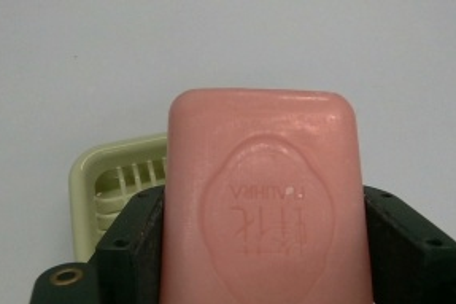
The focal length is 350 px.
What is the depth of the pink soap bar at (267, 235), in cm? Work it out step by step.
Actual span ≈ 4.8 cm
Edge pixels: (164, 235), (366, 235)
Span in the image = 366 - 164 = 202 px
Distance from the camera = focal length · actual span / span in the image = 350 · 4.8 / 202 = 8.3 cm
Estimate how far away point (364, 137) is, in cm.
23.9
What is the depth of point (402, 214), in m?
0.080
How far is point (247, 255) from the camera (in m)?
0.078
